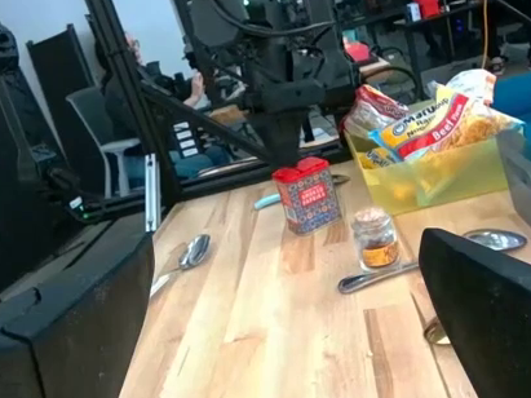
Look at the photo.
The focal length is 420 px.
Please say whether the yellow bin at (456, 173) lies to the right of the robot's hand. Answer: Yes.
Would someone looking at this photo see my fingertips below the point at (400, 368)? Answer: No.
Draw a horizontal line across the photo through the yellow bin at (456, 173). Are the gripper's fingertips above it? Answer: No.
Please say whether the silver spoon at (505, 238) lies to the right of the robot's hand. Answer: Yes.
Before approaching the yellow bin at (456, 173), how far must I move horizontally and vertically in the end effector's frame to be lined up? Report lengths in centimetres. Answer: Right by 22.0cm, down by 10.5cm.
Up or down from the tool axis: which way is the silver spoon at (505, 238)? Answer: Down.
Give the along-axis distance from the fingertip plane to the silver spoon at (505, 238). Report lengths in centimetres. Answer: 26.1cm.
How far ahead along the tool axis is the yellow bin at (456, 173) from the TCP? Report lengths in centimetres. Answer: 36.5cm.
